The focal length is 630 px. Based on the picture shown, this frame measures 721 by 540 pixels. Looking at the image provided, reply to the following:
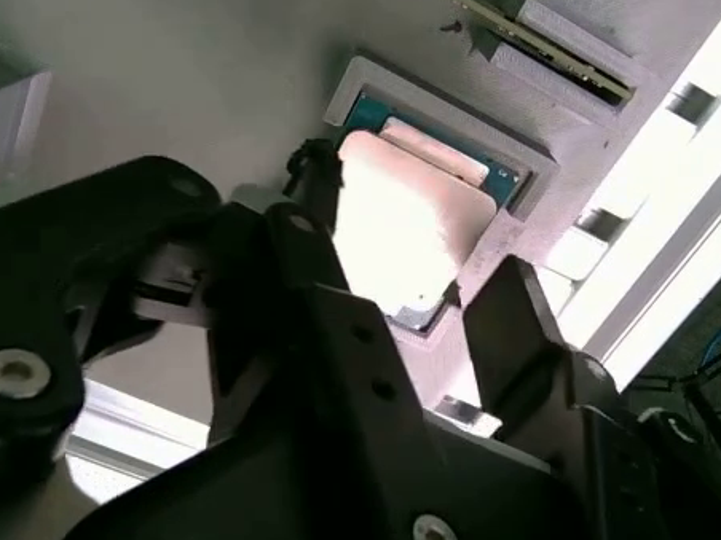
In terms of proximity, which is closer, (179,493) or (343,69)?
(179,493)

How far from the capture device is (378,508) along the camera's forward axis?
6.5 centimetres

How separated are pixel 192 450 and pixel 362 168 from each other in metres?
0.135

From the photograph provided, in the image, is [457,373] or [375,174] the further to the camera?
[457,373]

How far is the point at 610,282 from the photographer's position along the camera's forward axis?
0.632 feet

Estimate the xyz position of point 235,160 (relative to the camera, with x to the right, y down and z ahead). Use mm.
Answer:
(-34, -30, 172)

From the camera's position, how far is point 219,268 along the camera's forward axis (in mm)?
106

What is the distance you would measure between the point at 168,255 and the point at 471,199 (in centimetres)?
8.2

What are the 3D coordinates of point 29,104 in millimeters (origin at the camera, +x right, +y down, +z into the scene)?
(-85, -42, 162)

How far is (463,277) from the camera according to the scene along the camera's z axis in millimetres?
185

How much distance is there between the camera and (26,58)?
0.527 ft

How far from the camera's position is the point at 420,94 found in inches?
5.90

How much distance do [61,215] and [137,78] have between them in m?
0.084

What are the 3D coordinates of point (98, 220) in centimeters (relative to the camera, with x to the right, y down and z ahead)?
(-3.8, -0.7, 9.3)

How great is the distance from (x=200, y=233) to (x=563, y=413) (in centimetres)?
6.9

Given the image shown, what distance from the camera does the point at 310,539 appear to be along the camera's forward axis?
67 millimetres

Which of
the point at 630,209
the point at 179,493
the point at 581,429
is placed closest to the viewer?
the point at 179,493

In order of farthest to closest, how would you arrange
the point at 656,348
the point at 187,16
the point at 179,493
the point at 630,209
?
1. the point at 656,348
2. the point at 630,209
3. the point at 187,16
4. the point at 179,493

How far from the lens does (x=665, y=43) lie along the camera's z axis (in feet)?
0.500

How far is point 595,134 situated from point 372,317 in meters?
0.099

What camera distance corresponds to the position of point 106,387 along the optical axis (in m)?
0.219

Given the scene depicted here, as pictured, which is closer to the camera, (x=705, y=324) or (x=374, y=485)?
(x=374, y=485)

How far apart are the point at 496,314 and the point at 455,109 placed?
50mm
